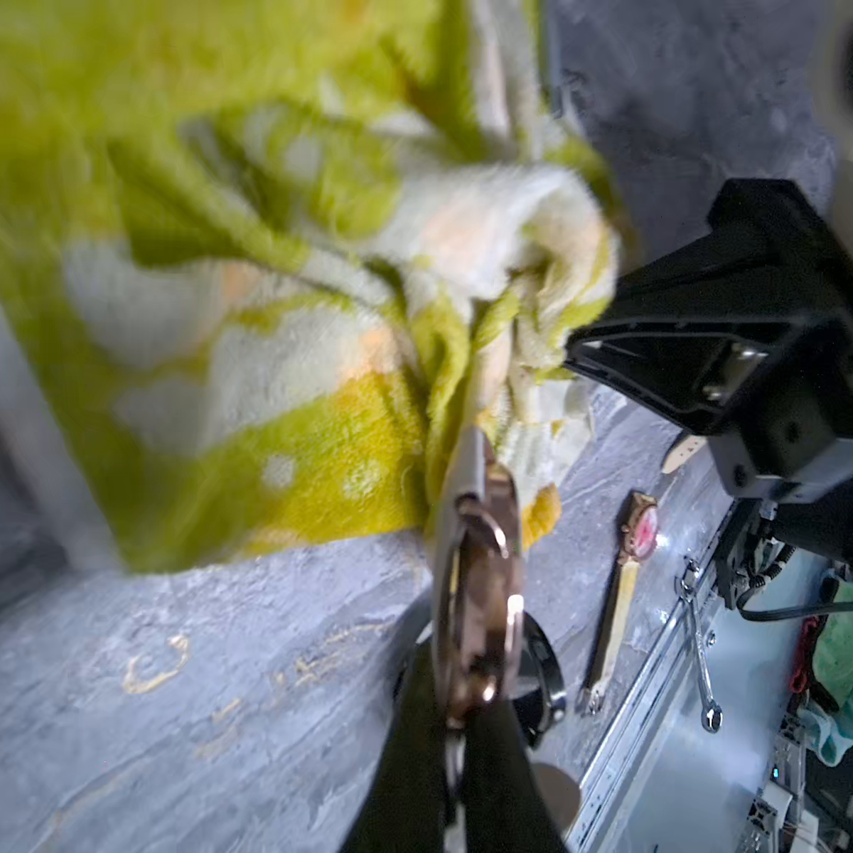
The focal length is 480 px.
As the gripper's camera sees it, which way, up or down, to aim at the watch at <479, 583>? up
The watch at <479, 583>, left or right of the fingertips, and how much, in inches? Use signs: + is right. 0.1
What depth would a depth sensor at the camera report for the watch at <479, 583>, in inches? 2.7
